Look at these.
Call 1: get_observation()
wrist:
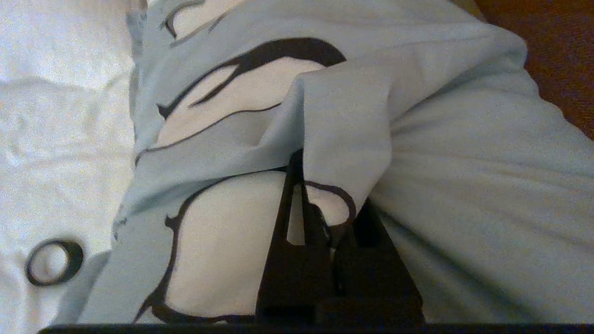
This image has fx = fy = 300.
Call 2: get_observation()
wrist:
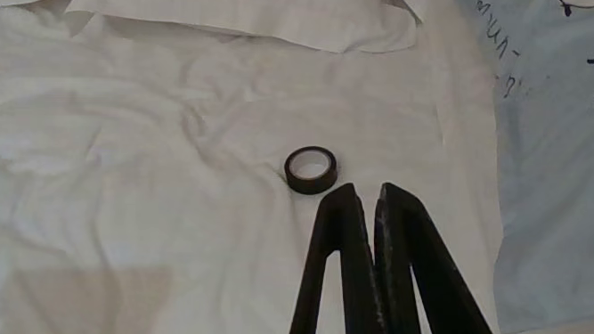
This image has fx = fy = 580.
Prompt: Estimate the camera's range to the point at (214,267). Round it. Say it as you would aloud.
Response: fifty-two centimetres

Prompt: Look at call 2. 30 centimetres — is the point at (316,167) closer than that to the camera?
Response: no

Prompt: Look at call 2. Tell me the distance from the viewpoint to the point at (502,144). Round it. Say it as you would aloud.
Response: forty-one centimetres

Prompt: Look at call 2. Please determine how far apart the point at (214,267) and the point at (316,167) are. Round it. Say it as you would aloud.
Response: sixteen centimetres

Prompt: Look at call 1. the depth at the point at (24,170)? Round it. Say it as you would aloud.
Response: forty-three centimetres

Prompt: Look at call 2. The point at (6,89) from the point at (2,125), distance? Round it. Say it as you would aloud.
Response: eight centimetres

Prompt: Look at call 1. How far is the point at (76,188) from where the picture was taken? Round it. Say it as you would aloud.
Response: forty-two centimetres

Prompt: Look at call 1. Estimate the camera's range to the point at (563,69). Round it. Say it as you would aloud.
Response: thirty-three centimetres

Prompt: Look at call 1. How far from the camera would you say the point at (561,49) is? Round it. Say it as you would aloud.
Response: thirty-three centimetres

